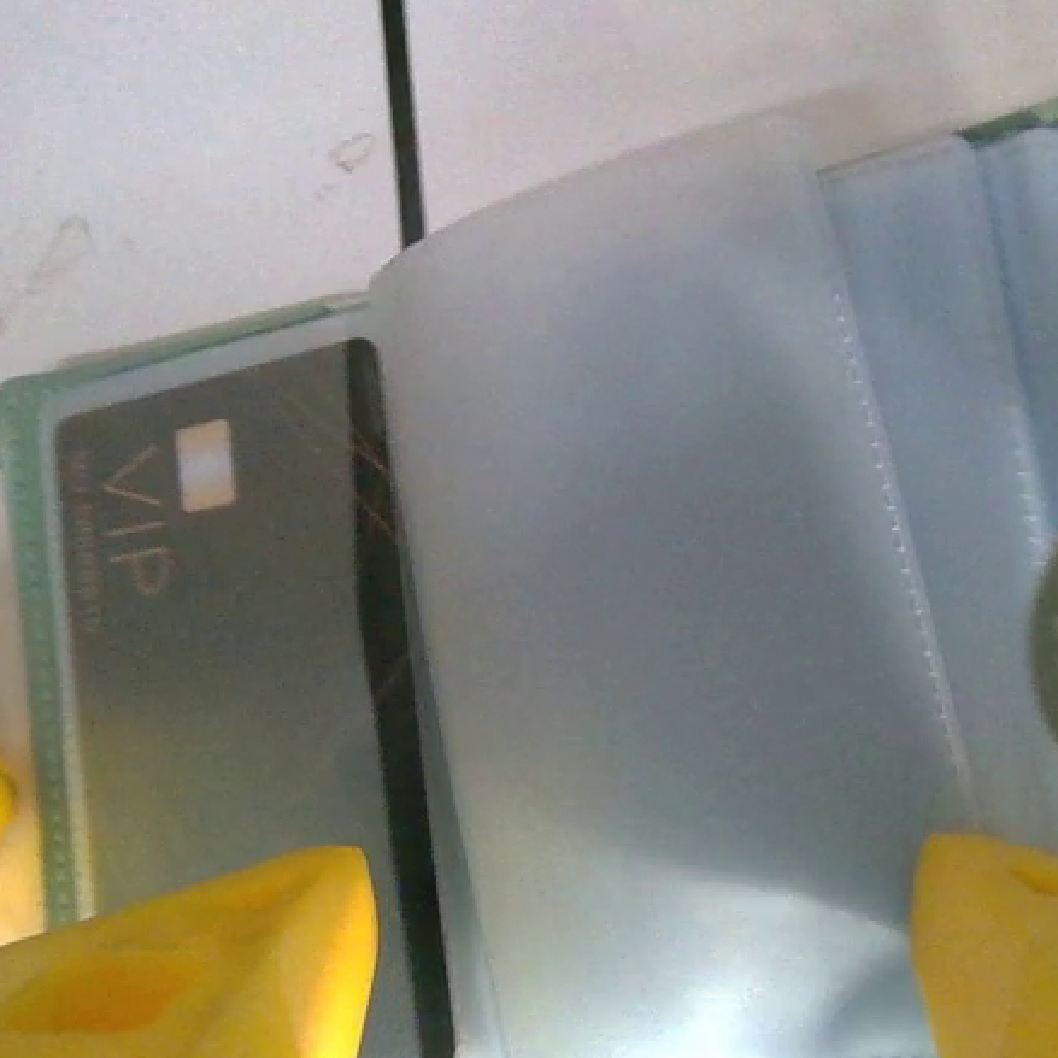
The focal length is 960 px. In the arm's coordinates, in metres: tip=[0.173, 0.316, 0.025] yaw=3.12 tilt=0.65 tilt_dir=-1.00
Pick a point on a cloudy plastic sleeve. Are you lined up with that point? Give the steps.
Cloudy plastic sleeve: at (647, 608)
Spot straight below the gripper: (651, 889)
Error right in the picture ~ 0.001 m
Error up in the picture ~ 0.029 m
Picture right, in the arm's axes = (cos(yaw), sin(yaw)) = (cos(3.12), sin(3.12)) = (-1.000, 0.022)
Picture up, in the arm's axes = (-sin(yaw), cos(yaw)) = (-0.022, -1.000)
Move = error right * picture right + error up * picture up = 0.001 * (-1.000, 0.022) + 0.029 * (-0.022, -1.000) = (-0.002, -0.029) m
Goal = tip + move = (0.173, 0.316) + (-0.002, -0.029) = (0.171, 0.287) m
Length of the move = sqrt((-0.002)**2 + (-0.029)**2) = 0.029 m
Lined up (within 0.02 m)? 0.029 >= 0.02, so no
